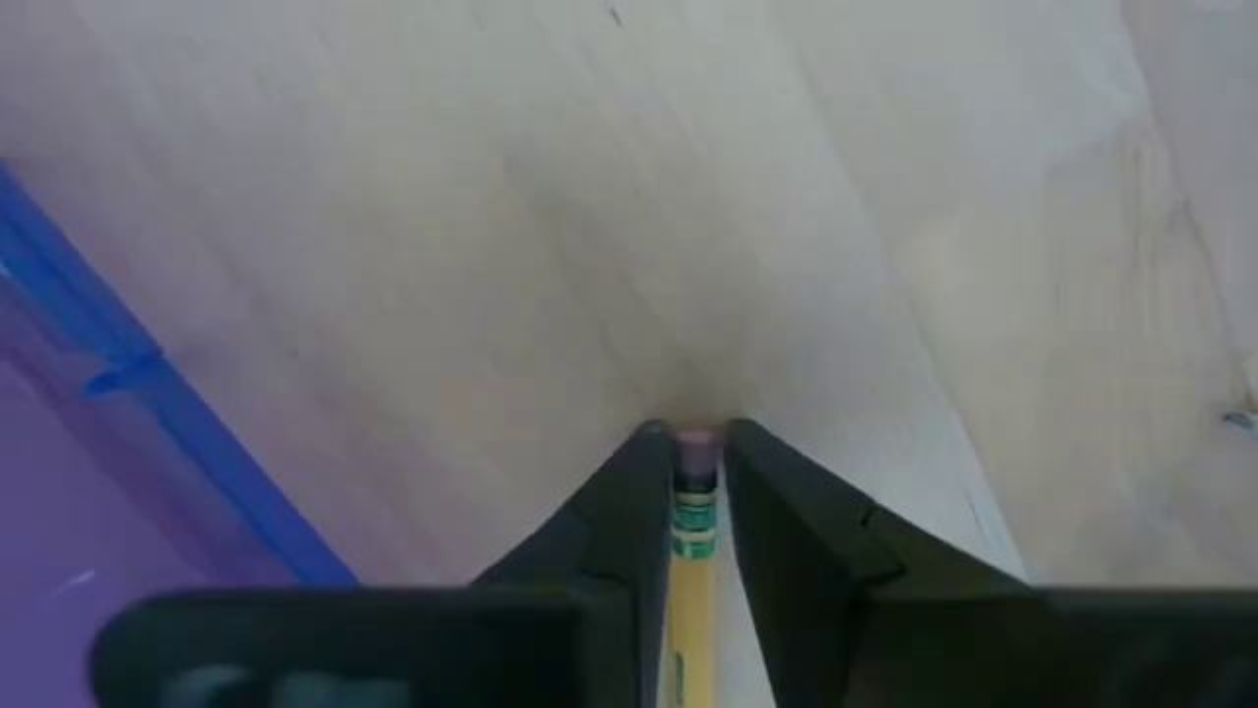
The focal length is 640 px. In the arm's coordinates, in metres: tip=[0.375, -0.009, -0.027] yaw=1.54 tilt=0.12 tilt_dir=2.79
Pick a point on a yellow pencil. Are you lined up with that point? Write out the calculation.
Yellow pencil: at (692, 531)
Spot straight below the gripper: (689, 462)
Gap right in the image ≈ -0.002 m
Gap up in the image ≈ -0.002 m
Image right, in the arm's axes = (cos(yaw), sin(yaw)) = (cos(1.54), sin(1.54)) = (0.031, 1.000)
Image up, in the arm's axes = (-sin(yaw), cos(yaw)) = (-1.000, 0.031)
Move = gap right · image right + gap up · image up = -0.002 · (0.031, 1.000) + (-0.002) · (-1.000, 0.031) = (0.002, -0.002) m
New position = tip + move = (0.375, -0.009) + (0.002, -0.002) = (0.377, -0.011) m
Length of the move = √(0.002² + (-0.002)²) = 0.003 m
Lined up (within 0.02 m)? 0.003 < 0.02, so yes
